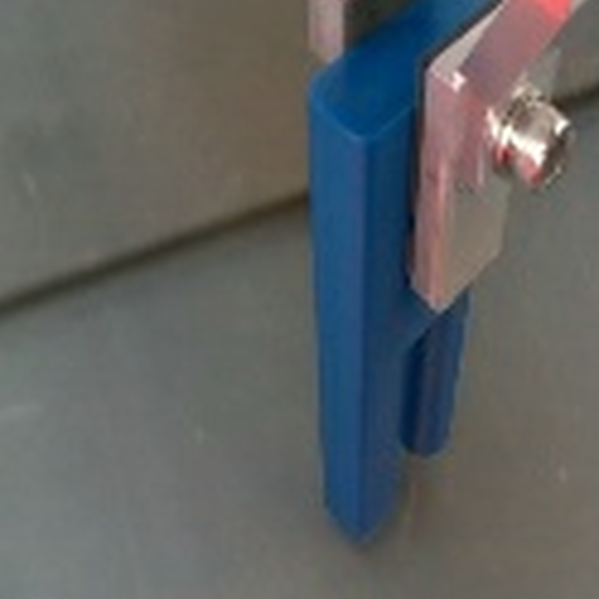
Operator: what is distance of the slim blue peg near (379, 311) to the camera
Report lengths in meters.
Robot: 0.147 m
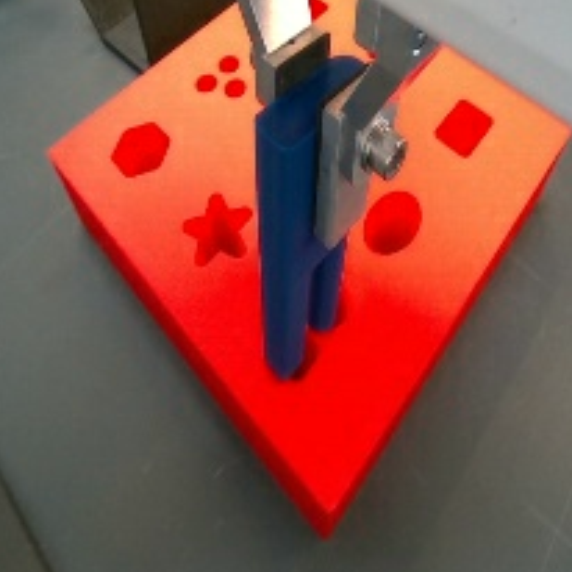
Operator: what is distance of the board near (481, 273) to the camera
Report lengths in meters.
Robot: 0.220 m
